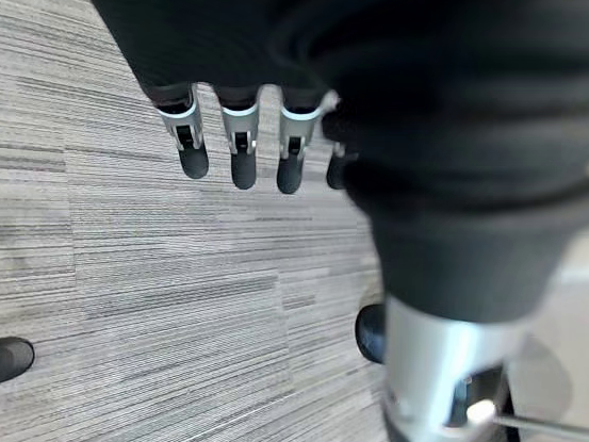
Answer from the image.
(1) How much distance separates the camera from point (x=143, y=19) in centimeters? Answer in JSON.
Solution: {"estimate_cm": 6.9}
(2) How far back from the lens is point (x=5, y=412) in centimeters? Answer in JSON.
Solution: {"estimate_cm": 44.6}
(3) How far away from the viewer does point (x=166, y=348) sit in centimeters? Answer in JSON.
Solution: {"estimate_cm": 59.7}
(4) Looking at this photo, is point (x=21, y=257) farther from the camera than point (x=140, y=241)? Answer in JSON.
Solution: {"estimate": false}
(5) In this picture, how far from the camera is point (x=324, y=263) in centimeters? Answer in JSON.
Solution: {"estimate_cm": 88.9}
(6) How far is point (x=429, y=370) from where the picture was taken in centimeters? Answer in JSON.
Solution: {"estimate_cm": 5.9}
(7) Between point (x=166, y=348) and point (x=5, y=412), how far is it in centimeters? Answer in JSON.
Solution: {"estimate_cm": 22.8}
